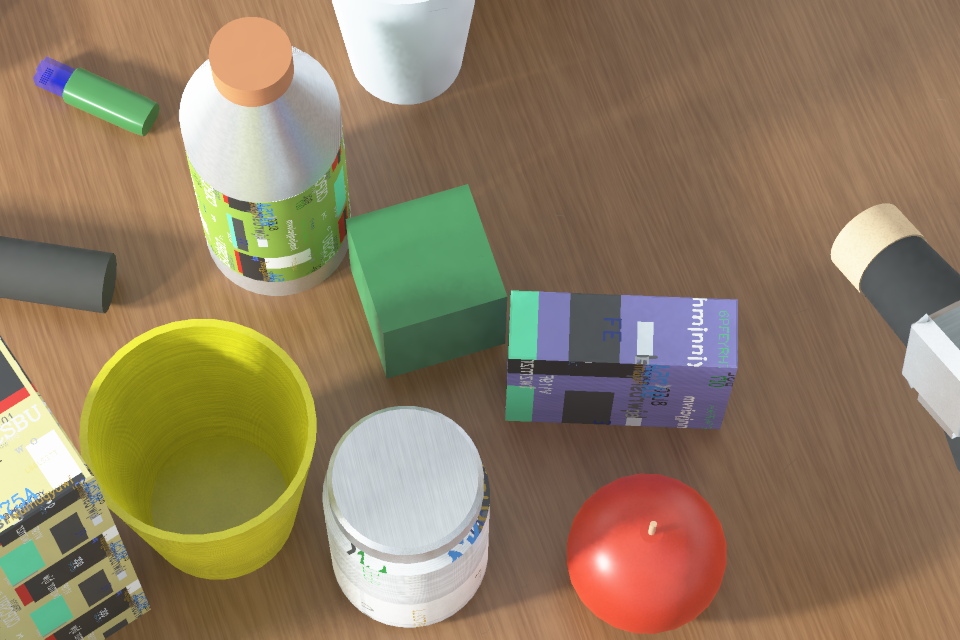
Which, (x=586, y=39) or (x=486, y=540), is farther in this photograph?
(x=586, y=39)

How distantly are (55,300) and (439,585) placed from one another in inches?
8.20

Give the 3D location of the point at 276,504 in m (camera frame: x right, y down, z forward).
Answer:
(-0.073, 0.067, 0.919)

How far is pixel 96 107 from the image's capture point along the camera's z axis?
1.070 meters

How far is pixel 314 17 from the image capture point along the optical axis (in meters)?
1.098

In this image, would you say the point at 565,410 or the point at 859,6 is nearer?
the point at 565,410

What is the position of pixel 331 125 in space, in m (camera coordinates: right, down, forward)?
(-0.056, -0.073, 0.955)

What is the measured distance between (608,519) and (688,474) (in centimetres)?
7.3

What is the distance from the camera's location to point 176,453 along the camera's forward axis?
1019mm

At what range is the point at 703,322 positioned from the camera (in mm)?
970

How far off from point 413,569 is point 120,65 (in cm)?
29.0

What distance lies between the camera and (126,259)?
1.056 m

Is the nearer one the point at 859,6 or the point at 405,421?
the point at 405,421

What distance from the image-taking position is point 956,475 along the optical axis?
102.3cm

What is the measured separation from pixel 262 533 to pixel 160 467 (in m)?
0.093

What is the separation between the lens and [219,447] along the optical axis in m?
1.021

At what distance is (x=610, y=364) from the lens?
966mm
